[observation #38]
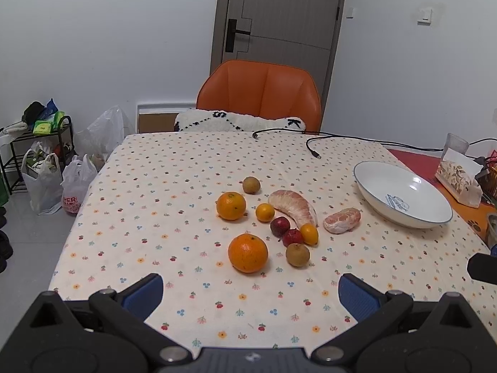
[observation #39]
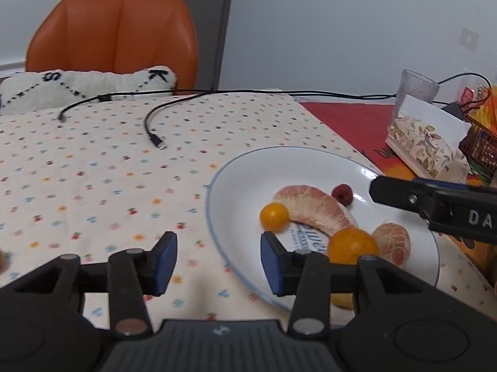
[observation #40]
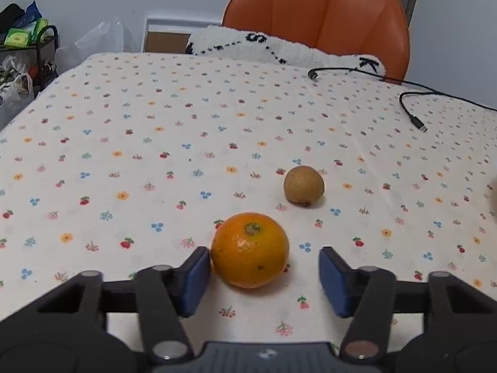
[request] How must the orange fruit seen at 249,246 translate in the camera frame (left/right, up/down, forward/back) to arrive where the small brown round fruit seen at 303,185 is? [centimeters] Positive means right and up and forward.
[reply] 3.2, 2.7, 6.6
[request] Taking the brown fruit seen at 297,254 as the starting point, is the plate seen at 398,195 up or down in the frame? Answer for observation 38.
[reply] up
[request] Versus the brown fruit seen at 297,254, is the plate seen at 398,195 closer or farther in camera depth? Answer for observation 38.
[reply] farther
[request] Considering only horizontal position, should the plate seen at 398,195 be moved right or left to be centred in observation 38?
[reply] left
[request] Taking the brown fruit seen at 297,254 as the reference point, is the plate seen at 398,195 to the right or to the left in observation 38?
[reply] right
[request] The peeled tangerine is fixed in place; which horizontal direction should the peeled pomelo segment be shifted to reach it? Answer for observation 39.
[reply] right
